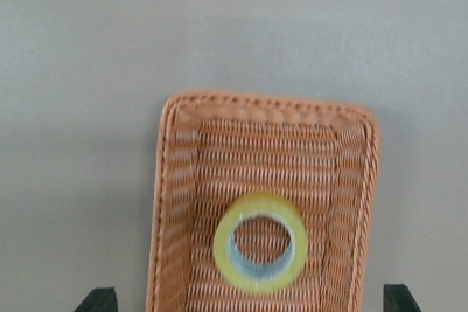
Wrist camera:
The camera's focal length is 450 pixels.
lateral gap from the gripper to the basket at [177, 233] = left: 10.6 cm
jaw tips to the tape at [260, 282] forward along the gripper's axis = 35.0 cm
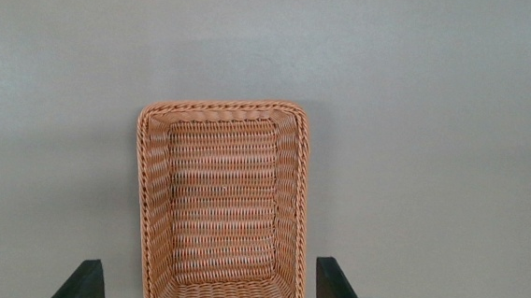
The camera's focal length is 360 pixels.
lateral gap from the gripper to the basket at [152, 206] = left: 10.6 cm
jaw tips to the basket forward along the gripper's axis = 36.3 cm
